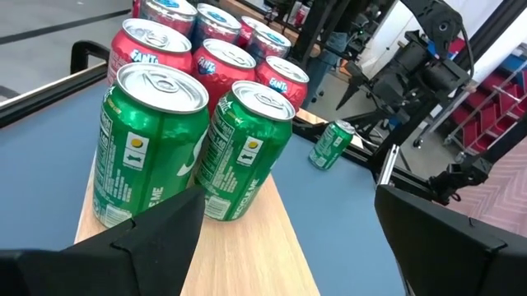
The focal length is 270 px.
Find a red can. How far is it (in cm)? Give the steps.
Pixel: (281, 75)
Opposite edges: (262, 63), (306, 95)
Size in pixels = sqrt((306 - 262)^2 + (95 - 63)^2) = 54 px
Actual size: about 6.0 cm
Distance from the camera = focal length * actual size / size in pixels = 270 * 6.0 / 54 = 30.0 cm
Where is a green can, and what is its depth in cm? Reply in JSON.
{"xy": [154, 113], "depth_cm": 15.5}
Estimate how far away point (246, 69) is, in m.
0.250
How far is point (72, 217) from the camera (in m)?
0.341
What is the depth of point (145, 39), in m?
0.209
